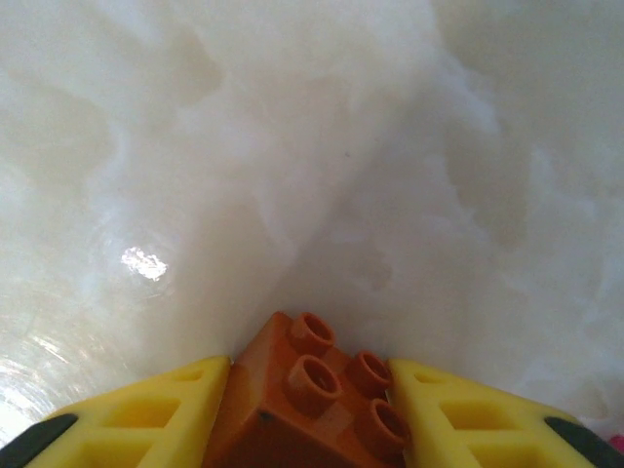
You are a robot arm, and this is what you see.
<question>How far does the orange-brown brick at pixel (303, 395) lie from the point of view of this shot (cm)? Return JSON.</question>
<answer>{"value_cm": 6.4}</answer>
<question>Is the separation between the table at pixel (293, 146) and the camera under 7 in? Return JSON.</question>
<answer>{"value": true}</answer>
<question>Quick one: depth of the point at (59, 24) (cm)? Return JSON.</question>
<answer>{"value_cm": 7.1}</answer>
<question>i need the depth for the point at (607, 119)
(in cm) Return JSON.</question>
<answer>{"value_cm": 7.5}</answer>
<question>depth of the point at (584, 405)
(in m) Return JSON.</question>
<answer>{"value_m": 0.096}</answer>
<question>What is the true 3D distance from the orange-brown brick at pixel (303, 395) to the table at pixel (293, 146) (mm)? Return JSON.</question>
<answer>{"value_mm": 47}</answer>
